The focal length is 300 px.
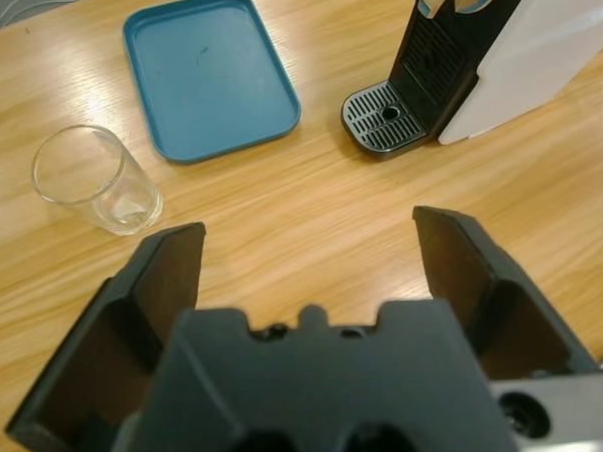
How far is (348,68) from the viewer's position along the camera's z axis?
39.3 centimetres

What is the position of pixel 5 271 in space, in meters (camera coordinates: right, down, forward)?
(-0.290, 0.045, 0.284)

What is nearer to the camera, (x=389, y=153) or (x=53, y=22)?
(x=389, y=153)

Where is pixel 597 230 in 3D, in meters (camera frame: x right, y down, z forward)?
(0.334, 0.005, 0.325)

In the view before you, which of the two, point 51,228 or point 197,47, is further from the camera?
point 197,47

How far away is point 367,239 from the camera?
0.31 metres

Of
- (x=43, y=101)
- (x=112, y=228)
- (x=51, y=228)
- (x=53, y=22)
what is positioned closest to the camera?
(x=112, y=228)

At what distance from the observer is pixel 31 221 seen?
303mm

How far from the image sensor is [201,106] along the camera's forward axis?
1.183 feet

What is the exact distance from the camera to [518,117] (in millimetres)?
377

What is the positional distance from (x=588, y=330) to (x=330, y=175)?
1.015ft

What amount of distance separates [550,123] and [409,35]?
0.23 m

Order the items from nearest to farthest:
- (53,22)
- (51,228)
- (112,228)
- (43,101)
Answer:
1. (112,228)
2. (51,228)
3. (43,101)
4. (53,22)

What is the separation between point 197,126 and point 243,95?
6.8cm

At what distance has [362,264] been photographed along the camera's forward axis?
0.30 metres

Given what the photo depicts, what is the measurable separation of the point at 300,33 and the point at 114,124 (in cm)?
26.1

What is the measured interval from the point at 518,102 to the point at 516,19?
15.7 centimetres

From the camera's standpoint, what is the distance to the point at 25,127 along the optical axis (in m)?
0.34

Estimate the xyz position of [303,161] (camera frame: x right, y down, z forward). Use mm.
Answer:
(3, -73, 342)

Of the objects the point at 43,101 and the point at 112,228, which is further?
the point at 43,101

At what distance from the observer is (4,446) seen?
0.23m

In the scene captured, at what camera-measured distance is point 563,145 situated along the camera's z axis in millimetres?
365

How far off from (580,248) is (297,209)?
0.31m
